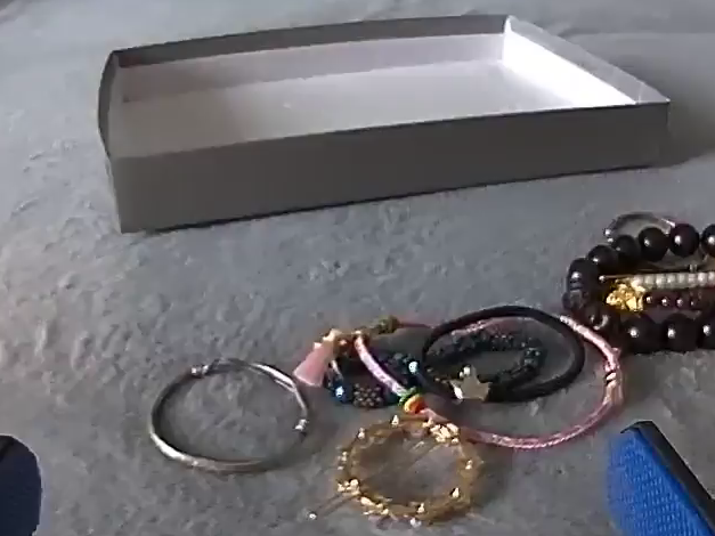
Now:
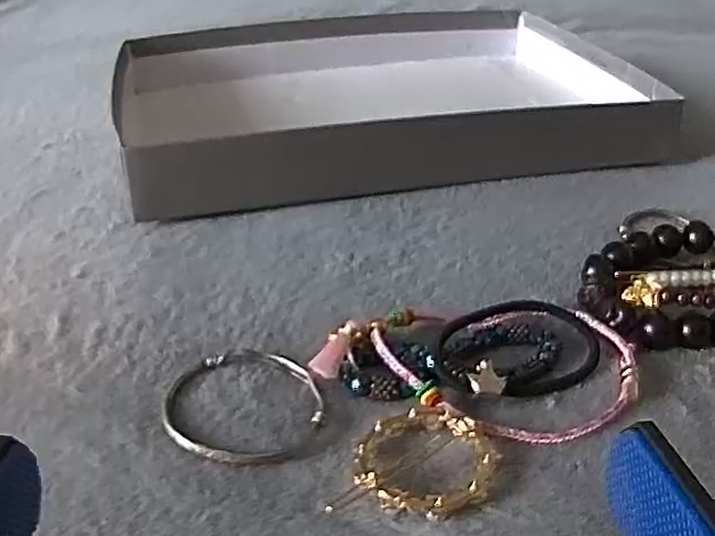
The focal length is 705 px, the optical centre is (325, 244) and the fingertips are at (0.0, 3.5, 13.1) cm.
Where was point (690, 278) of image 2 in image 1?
[675, 281]
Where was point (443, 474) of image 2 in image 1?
[426, 481]
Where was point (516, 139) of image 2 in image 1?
[502, 144]
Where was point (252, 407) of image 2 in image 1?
[237, 415]
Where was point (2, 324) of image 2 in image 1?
out of view
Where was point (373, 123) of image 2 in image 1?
[361, 130]
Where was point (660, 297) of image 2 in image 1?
[645, 300]
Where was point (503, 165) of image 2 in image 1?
[490, 170]
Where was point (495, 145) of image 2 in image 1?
[482, 150]
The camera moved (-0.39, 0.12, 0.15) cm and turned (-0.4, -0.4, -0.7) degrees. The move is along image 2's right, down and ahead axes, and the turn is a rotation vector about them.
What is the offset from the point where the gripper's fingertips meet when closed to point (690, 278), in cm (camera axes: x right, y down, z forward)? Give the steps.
In image 1: (675, 281)
Lens distortion: too large to triangulate
Estimated depth ≈ 24.7 cm
Right of the camera ≈ 14.2 cm
Down from the camera ≈ 1.3 cm
Offset = (right, down, depth) - fingertips = (14.2, 1.3, 24.7) - (0.0, 3.5, 13.1) = (14.2, -2.2, 11.6) cm
Between the fingers? no
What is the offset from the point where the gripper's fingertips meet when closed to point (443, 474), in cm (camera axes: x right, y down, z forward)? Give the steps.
In image 1: (426, 481)
Lens distortion: too large to triangulate
Estimated depth ≈ 18.2 cm
Right of the camera ≈ 3.2 cm
Down from the camera ≈ 6.3 cm
Offset = (right, down, depth) - fingertips = (3.2, 6.3, 18.2) - (0.0, 3.5, 13.1) = (3.2, 2.8, 5.1) cm
Between the fingers? no
